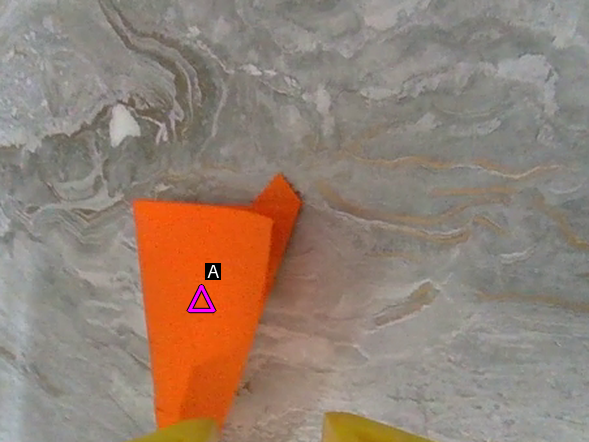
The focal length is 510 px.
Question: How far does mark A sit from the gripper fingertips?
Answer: 10.4 cm

